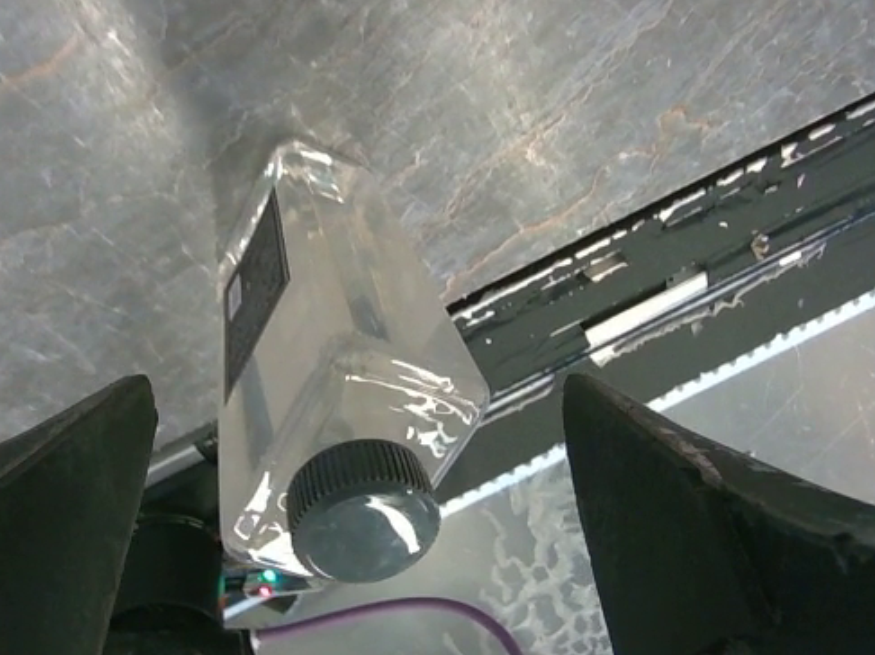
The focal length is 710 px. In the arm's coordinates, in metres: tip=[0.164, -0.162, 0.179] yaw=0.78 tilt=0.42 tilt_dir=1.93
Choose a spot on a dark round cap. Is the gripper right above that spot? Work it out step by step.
Dark round cap: at (364, 519)
Spot straight below the gripper: (337, 328)
Error right in the image ≈ 0.000 m
Error up in the image ≈ -0.030 m
Image right, in the arm's axes = (cos(yaw), sin(yaw)) = (cos(0.78), sin(0.78)) = (0.711, 0.703)
Image up, in the arm's axes = (-sin(yaw), cos(yaw)) = (-0.703, 0.711)
Move = error right × image right + error up × image up = 0.000 × (0.711, 0.703) + (-0.030) × (-0.703, 0.711) = (0.021, -0.021) m
Target = tip + move = (0.164, -0.162) + (0.021, -0.021) = (0.185, -0.183) m
Distance to move = √(0.021² + (-0.021)²) = 0.030 m
Lined up (within 0.02 m)? 0.030 ≥ 0.02, so no
